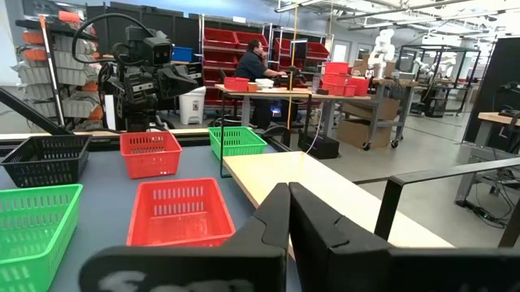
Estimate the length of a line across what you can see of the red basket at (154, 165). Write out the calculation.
Real size ≈ 10.6 cm
Opposite edges: (123, 156), (180, 153)
Apparent size = √((180 − 123)² + (156 − 153)²) = 57 px
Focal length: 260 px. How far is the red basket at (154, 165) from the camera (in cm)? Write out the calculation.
Distance = focal length × real size ÷ apparent size = 260 × 10.6 ÷ 57 = 48.4 cm
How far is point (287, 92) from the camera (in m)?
2.458
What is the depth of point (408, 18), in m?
4.165
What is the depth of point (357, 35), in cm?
438.0
